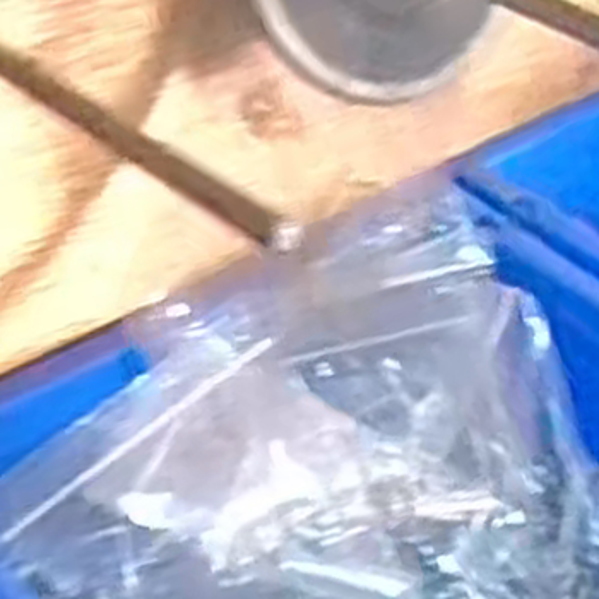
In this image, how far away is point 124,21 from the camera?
0.447 meters

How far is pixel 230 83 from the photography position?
467 mm

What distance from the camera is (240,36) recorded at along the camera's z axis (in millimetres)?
457

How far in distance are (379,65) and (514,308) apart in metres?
0.122

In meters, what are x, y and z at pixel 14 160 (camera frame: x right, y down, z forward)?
(-0.095, -0.046, 0.452)

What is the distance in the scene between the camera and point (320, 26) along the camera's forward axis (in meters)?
0.454

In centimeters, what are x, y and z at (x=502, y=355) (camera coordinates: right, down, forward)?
(8.1, 2.2, 53.0)

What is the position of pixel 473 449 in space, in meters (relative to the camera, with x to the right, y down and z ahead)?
(0.068, 0.059, 0.520)

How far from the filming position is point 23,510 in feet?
1.428

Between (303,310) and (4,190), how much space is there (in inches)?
5.58

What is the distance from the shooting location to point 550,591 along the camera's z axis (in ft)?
1.672

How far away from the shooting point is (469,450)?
1.702 ft

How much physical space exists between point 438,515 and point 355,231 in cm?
14.8

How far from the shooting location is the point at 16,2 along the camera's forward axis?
1.356 ft

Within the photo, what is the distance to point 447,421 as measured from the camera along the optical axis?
0.523m
